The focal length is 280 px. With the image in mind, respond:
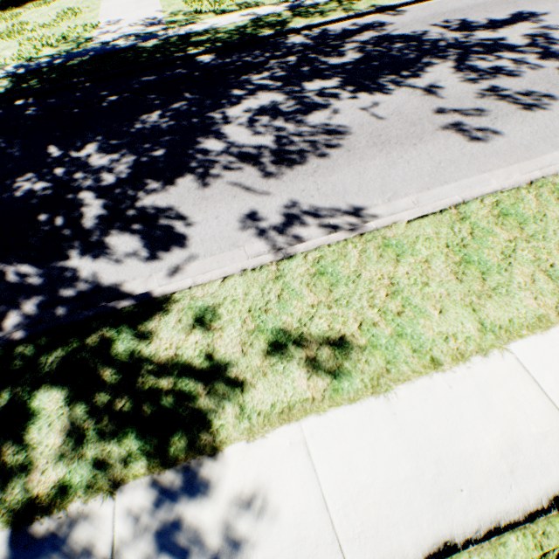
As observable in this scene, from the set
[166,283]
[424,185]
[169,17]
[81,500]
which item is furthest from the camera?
[169,17]

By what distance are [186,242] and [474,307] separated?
3.91 m

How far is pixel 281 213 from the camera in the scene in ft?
14.6

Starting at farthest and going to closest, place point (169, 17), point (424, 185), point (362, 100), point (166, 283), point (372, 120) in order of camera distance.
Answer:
point (169, 17), point (362, 100), point (372, 120), point (424, 185), point (166, 283)

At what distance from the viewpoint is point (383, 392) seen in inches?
108

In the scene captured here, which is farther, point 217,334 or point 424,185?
point 424,185

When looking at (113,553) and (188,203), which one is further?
(188,203)

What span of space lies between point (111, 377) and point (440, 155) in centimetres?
595

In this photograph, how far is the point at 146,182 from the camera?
5301 millimetres

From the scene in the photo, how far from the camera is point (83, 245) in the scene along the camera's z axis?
178 inches

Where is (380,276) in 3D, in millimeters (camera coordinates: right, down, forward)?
(1254, -38, 3475)

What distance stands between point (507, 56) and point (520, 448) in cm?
866

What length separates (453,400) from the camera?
263 cm

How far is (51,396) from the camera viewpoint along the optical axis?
306 centimetres

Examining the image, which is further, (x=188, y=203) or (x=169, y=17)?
(x=169, y=17)

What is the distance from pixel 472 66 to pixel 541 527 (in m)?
8.53

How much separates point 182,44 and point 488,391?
1242 centimetres

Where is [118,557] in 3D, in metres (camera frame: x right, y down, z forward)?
(-1.30, 2.25, 2.26)

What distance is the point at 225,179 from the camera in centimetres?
511

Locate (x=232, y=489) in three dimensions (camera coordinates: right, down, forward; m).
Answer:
(-0.41, 1.83, 2.43)

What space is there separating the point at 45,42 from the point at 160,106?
10040mm

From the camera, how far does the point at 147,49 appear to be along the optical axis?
31.2 ft

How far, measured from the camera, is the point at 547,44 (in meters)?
6.75
